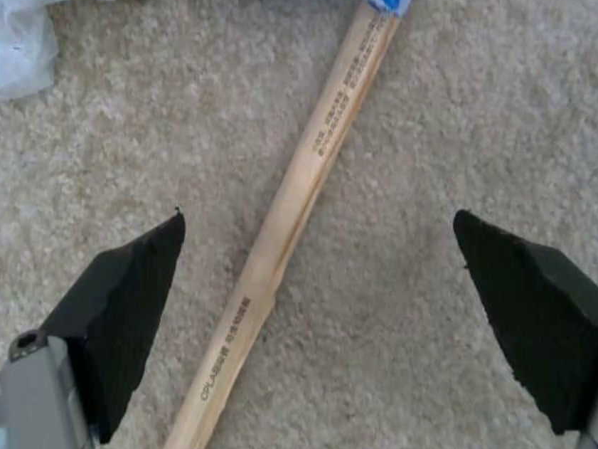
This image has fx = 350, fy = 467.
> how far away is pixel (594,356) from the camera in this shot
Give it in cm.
7.3
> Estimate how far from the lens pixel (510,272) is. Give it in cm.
9.8
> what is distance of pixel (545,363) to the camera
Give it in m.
0.086
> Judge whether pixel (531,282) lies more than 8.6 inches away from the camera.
No.
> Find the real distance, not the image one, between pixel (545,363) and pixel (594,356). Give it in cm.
1.4
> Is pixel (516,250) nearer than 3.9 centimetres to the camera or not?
No.
